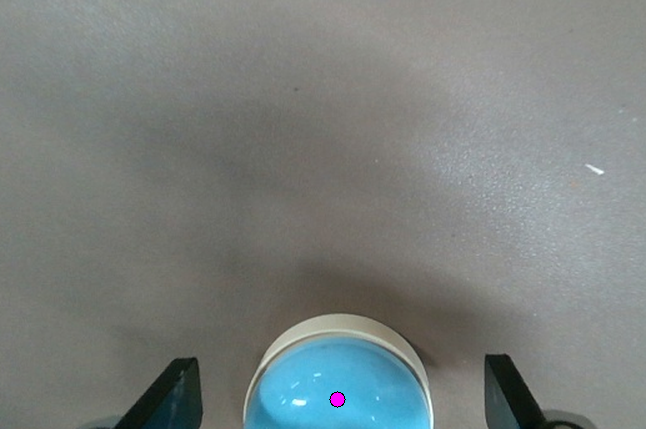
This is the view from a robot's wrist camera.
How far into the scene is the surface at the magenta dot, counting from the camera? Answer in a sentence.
The depth of the surface at the magenta dot is 0.131 m.
